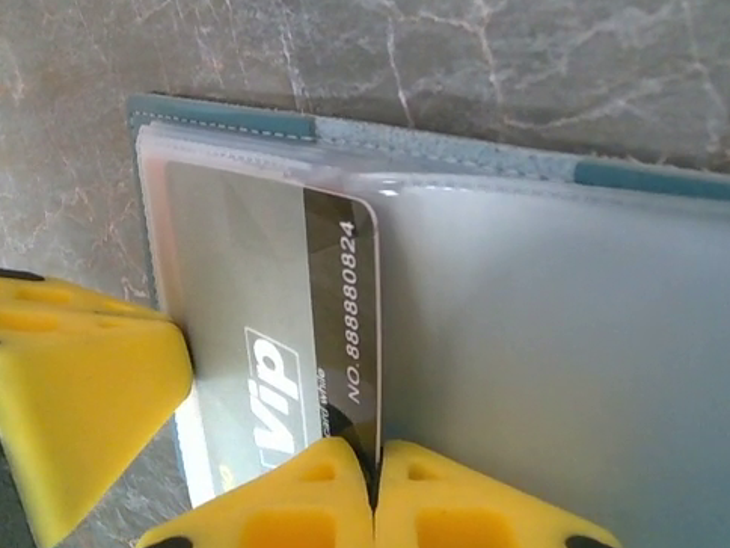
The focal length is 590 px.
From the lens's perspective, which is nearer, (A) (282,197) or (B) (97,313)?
(A) (282,197)

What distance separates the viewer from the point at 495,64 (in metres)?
0.071

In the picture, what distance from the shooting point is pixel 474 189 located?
7.3 cm

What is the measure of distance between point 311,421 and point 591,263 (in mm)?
55

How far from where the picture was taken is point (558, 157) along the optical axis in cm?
6.9

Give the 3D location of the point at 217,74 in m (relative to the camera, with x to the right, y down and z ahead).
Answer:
(-0.027, -0.036, 0.107)

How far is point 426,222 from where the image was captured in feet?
0.253

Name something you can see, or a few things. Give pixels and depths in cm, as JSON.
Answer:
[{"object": "dark credit card", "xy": [343, 301], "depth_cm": 8.6}]

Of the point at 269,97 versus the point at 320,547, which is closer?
the point at 320,547

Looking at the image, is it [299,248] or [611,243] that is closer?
[611,243]

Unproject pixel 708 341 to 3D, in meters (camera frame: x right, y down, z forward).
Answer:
(0.035, 0.007, 0.060)

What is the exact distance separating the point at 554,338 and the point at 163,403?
0.260 feet

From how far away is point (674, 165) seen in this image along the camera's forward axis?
6.1cm

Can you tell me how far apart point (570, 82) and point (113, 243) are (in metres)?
0.129

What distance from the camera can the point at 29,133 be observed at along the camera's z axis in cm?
17.3

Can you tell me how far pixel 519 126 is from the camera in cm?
7.2

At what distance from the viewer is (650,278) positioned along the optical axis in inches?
2.43

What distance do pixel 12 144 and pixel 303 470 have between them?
159 mm
